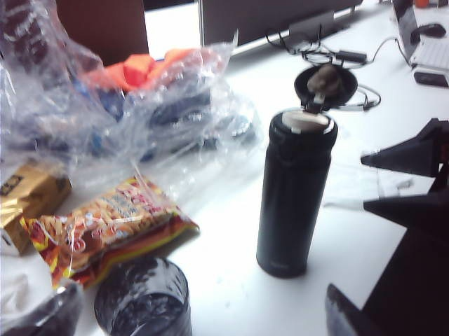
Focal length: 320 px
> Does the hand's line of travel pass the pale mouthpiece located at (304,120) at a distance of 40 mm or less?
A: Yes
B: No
B: No
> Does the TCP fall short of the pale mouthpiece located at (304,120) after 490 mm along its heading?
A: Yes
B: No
B: No
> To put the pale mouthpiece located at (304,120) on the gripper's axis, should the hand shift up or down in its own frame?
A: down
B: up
A: down
